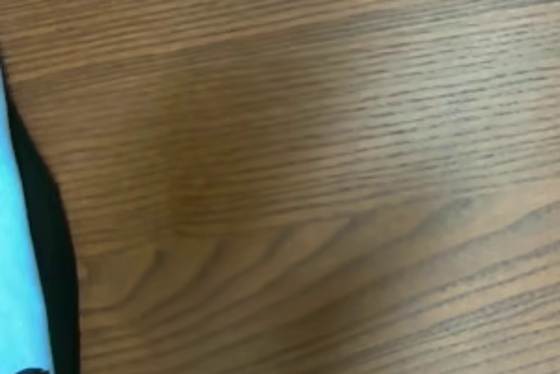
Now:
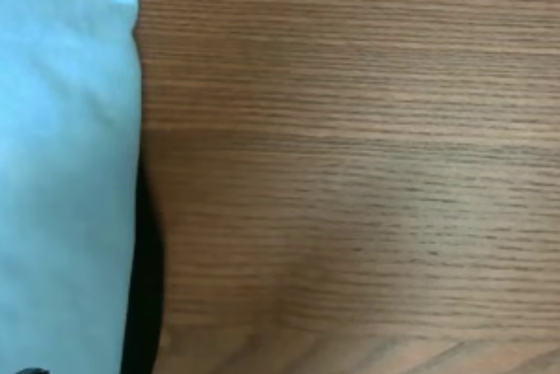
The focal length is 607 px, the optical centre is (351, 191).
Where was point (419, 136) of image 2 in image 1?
[266, 27]
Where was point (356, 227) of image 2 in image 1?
[228, 129]
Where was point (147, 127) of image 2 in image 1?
[12, 81]
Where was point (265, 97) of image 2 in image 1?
[112, 26]
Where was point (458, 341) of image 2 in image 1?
[351, 215]
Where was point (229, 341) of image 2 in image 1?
[139, 261]
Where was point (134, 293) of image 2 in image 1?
[38, 234]
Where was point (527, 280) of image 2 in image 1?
[404, 142]
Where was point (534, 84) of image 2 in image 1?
out of view
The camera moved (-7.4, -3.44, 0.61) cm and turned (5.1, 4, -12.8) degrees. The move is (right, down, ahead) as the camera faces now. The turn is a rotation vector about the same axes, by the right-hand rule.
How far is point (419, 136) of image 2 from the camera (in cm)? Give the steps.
Match in image 1: (266, 27)
Lens distortion: small
Without the rotation = (266, 27) rotated by (-5.1, -4, 12.8) degrees = (257, 63)
Parallax in x = 257 - 419 = -162 px
Pixels from centre = 257 - 351 = -94 px
Depth = (focal length * move right - pixels from centre * move ahead) / parallax = (607 * (-7.4) - (-94) * 0.61) / (-162) = (-4491.8 - (-57.34)) / (-162) = -4434.46 / (-162) = 27.4 cm
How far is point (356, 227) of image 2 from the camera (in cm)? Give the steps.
Match in image 1: (228, 129)
Lens distortion: small
Without the rotation = (228, 129) rotated by (-5.1, -4, 12.8) degrees = (196, 152)
Parallax in x = 196 - 356 = -160 px
Pixels from centre = 196 - 351 = -155 px
Depth = (focal length * move right - pixels from centre * move ahead) / parallax = (607 * (-7.4) - (-155) * 0.61) / (-160) = (-4491.8 - (-94.55)) / (-160) = -4397.25 / (-160) = 27.5 cm
